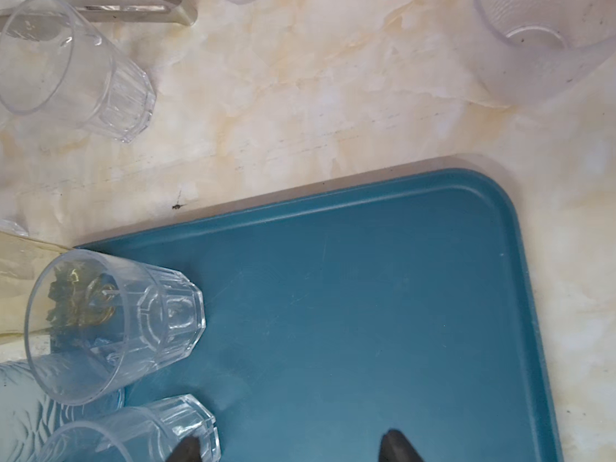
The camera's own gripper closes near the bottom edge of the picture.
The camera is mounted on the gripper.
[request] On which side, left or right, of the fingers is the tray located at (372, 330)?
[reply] Right, that's it.
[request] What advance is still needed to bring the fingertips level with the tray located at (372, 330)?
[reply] 137 millimeters.
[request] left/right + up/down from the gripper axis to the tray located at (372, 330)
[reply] Move 52 millimeters right and 69 millimeters down.
